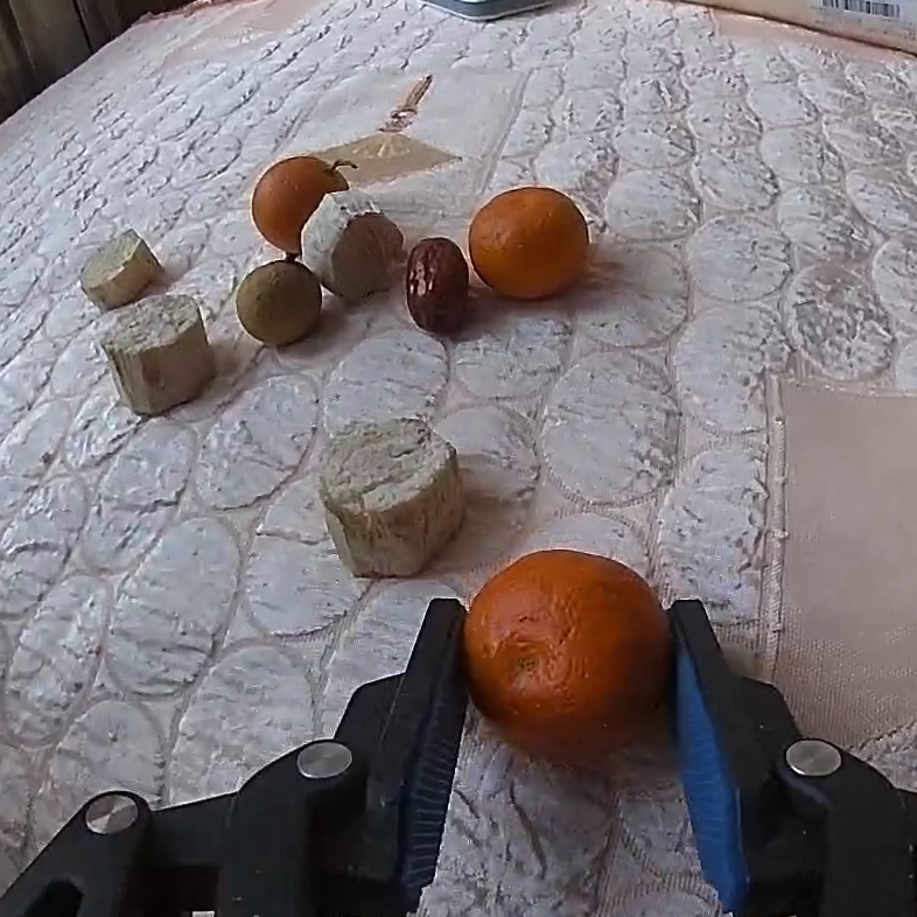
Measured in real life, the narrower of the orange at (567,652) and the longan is the longan.
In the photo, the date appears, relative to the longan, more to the right.
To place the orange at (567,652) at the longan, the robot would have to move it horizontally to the left in the image.
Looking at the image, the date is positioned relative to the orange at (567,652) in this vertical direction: up.
